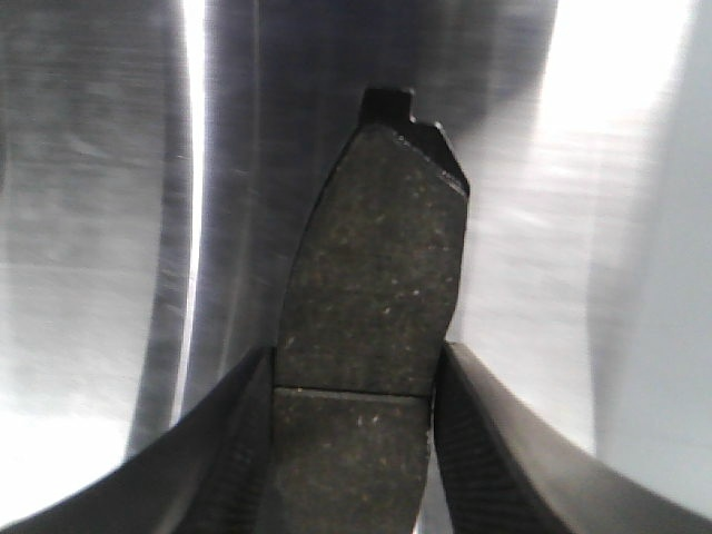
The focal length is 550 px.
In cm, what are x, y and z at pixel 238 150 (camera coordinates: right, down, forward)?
(-4.3, -3.7, 20.5)

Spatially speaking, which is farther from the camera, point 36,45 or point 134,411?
point 134,411

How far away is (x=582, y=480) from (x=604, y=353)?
16.5 cm

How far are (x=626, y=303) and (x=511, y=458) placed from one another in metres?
0.16

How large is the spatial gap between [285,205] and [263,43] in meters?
0.06

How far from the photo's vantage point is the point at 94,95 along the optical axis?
205 millimetres

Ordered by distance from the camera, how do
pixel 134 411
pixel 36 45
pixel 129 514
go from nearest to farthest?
pixel 129 514 → pixel 36 45 → pixel 134 411

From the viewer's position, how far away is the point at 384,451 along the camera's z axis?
113 millimetres

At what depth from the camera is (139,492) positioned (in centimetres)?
6.6

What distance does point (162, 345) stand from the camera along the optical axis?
21.1 cm

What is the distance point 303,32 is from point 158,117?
0.200 ft

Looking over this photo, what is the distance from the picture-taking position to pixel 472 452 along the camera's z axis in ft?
0.30

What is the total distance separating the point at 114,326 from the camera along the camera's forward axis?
0.22 meters

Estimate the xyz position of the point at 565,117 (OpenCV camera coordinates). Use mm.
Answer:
(77, -48, 202)

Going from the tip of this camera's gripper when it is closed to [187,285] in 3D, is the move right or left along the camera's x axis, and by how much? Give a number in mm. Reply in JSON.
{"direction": "left", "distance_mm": 61}

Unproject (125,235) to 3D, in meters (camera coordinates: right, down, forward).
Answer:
(-0.084, -0.005, 0.202)

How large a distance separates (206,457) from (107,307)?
0.520 ft

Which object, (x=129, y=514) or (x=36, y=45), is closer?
(x=129, y=514)

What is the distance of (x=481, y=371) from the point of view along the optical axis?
0.10m

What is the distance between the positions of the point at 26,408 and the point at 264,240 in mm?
110

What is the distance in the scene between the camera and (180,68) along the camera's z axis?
0.20 m

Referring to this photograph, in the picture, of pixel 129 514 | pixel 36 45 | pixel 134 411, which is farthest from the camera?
pixel 134 411

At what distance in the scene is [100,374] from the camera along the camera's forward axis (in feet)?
0.73

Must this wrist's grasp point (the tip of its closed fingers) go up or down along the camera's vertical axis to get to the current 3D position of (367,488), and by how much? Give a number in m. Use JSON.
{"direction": "down", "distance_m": 0.020}

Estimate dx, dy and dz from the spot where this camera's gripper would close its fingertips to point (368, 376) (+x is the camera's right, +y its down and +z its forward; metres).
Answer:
(0.003, -0.004, -0.009)

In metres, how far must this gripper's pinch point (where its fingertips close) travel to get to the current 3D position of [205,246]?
0.10
